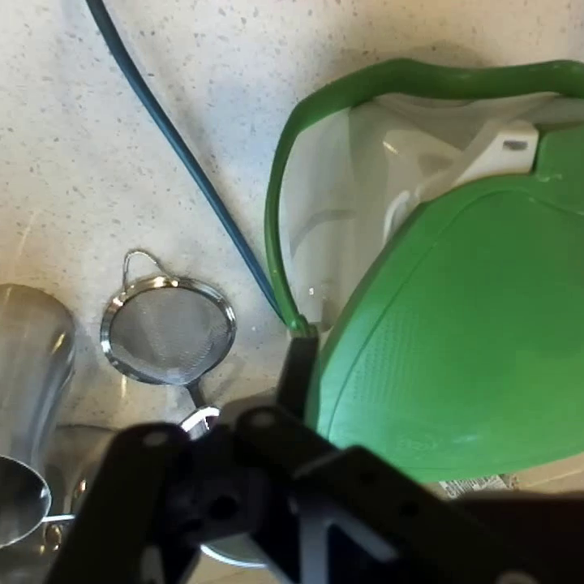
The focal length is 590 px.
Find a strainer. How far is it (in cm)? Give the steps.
Position in the image: (167, 323)
Edge pixels: (111, 301), (223, 357)
Apparent size = sqrt((223 - 111)^2 + (357 - 301)^2) = 125 px
Actual size ≈ 9.5 cm
Distance from the camera = focal length * actual size / apparent size = 590 * 9.5 / 125 = 44.8 cm
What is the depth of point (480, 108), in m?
0.334
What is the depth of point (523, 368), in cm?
27.5
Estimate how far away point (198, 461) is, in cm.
11.0
